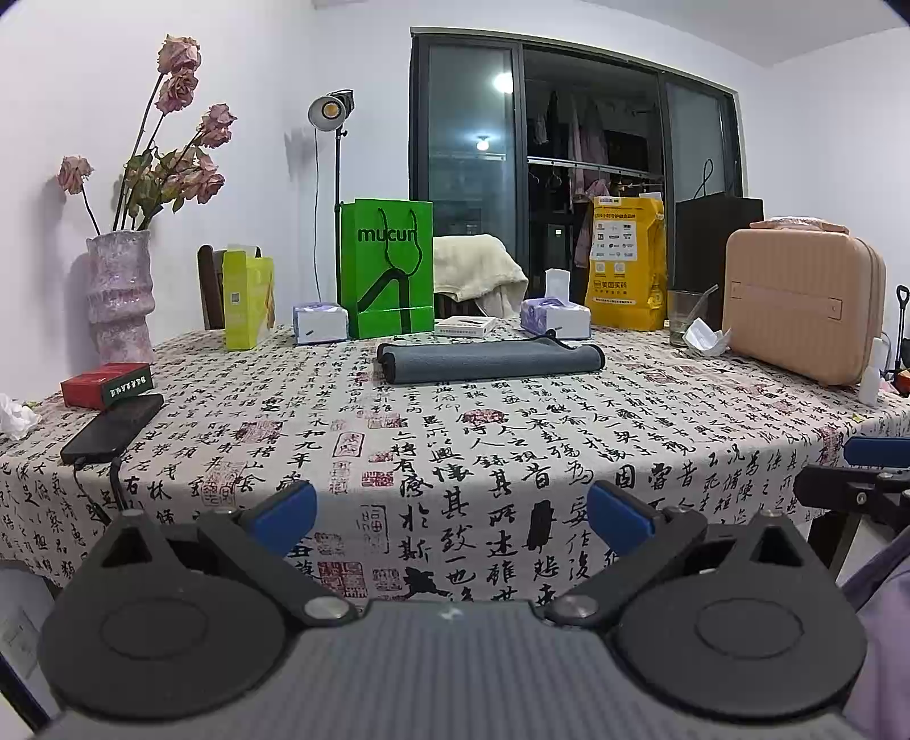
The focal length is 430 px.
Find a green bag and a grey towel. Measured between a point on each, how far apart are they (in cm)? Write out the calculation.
Green bag: at (387, 237), depth ~ 77.5 cm
Grey towel: at (541, 356), depth ~ 53.6 cm
Gap across the image ~ 33.9 cm
Depth gap = 77.5 - 53.6 = 23.9 cm
Straight-line distance = sqrt(gap across the image**2 + depth gap**2) = sqrt(33.9**2 + 23.9**2) = 41.5 cm
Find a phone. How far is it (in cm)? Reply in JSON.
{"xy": [102, 440], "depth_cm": 29.2}
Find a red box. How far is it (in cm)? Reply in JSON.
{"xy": [115, 381], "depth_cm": 41.2}
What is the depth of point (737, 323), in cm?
64.0
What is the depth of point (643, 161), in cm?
343.2
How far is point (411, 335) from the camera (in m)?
0.83
